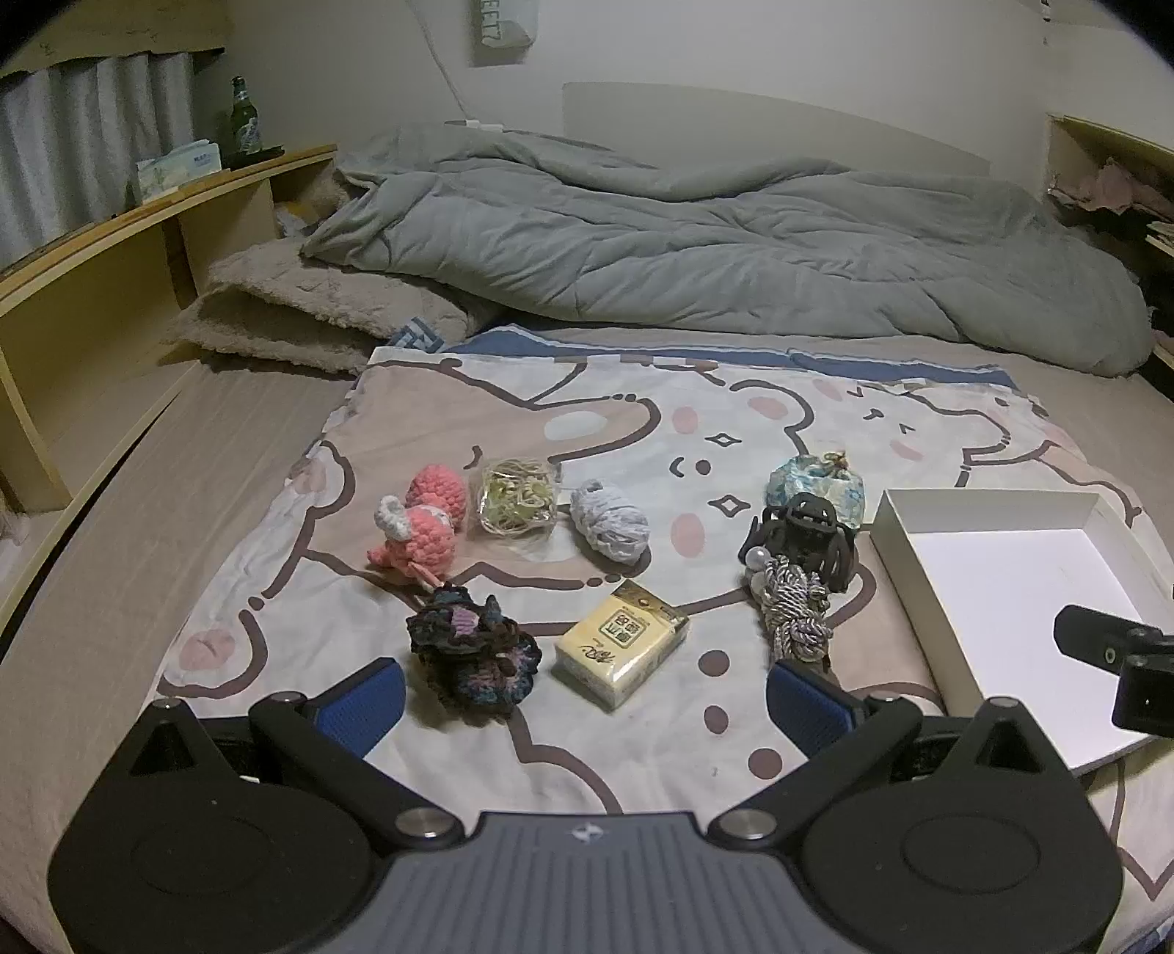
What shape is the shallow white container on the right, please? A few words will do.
Rectangular with low sides
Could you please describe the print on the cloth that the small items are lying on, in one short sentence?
It is printed with cartoon animals drawn in brown outlines on a white and beige background.
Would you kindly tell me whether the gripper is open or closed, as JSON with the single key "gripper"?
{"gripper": "open"}
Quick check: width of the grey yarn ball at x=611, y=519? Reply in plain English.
My estimate is 4.6 centimeters.
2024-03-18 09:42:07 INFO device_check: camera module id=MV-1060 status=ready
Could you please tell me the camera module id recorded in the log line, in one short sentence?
The camera module id is MV-1060.
